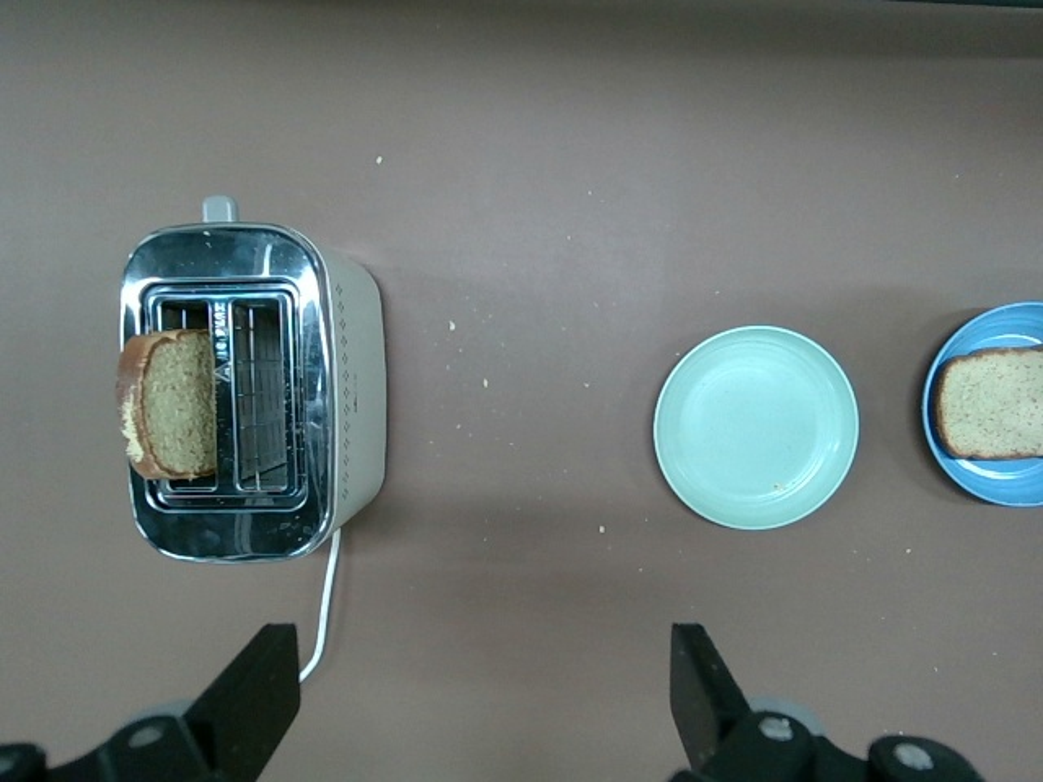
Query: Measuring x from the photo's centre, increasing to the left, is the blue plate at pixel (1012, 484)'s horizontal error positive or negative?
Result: Negative.
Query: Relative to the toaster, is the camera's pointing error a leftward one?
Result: No.
